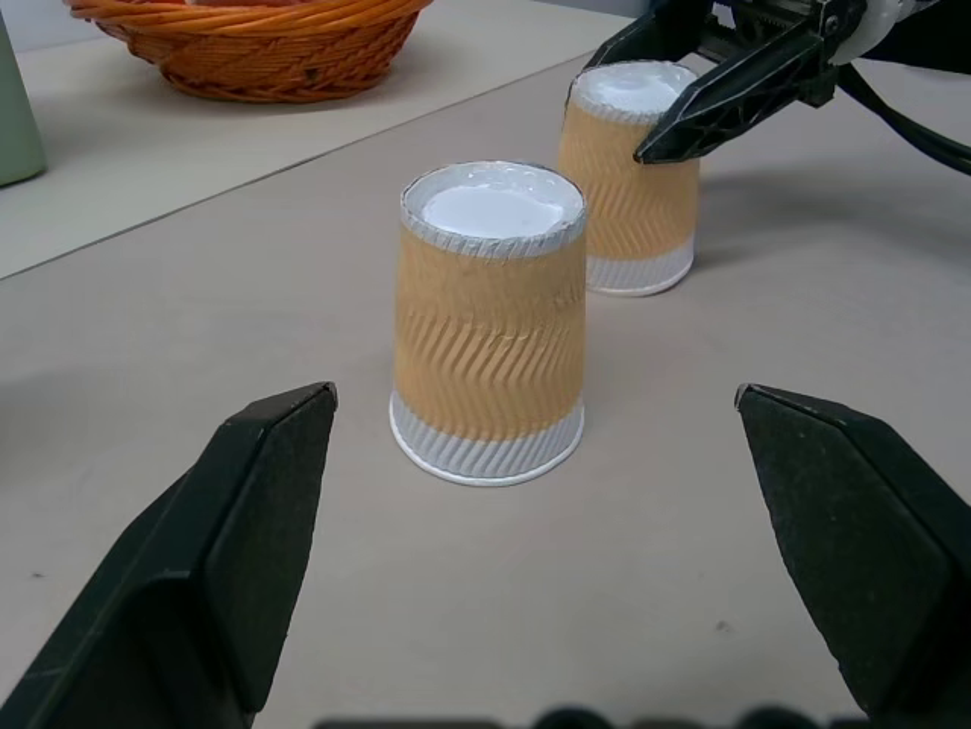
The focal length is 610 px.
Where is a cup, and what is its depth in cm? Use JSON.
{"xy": [490, 319], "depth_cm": 17.3}
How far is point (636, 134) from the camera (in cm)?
24.8
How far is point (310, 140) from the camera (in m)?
0.408
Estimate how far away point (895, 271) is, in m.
0.300
